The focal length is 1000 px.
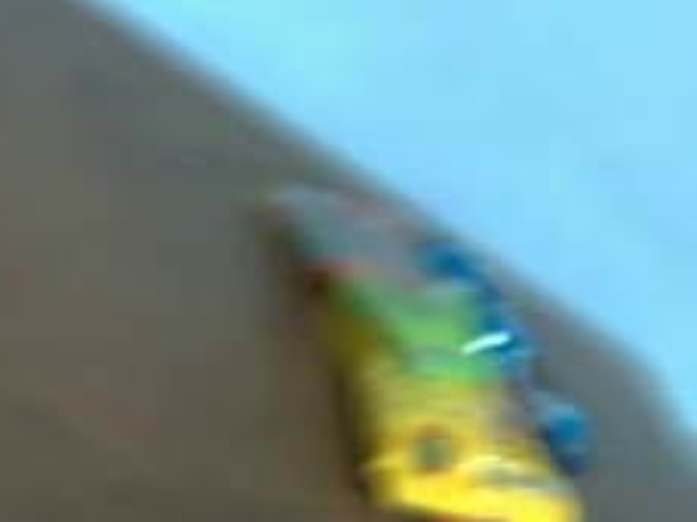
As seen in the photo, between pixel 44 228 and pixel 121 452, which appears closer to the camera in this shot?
pixel 121 452

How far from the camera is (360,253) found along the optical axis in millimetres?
596

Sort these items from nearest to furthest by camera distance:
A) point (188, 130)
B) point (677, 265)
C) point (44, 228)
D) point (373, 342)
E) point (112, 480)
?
point (112, 480)
point (44, 228)
point (373, 342)
point (188, 130)
point (677, 265)

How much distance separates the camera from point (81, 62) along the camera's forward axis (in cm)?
53.6

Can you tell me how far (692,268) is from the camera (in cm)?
104.4

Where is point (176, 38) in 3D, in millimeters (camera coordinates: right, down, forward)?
(-121, -155, 692)

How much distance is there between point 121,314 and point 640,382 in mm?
702

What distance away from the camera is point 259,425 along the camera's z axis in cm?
46.3

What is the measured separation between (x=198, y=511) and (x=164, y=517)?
0.021 meters

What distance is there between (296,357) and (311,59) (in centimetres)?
29.2

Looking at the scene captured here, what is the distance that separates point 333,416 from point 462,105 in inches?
14.50

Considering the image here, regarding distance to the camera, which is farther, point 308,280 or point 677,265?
point 677,265

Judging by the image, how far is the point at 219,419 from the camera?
0.442 meters

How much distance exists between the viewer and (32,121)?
46.4 centimetres

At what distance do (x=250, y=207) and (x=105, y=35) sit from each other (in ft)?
0.433

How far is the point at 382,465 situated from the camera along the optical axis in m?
0.501

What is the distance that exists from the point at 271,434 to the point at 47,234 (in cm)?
14.0

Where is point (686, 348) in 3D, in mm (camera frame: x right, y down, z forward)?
(350, 95, 1139)

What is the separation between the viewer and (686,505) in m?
0.886

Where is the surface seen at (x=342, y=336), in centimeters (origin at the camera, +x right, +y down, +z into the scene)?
(-0.6, 4.3, 57.1)

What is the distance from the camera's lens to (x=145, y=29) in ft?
2.240

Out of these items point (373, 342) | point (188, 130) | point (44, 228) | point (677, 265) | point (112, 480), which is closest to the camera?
point (112, 480)

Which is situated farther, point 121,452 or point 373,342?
point 373,342
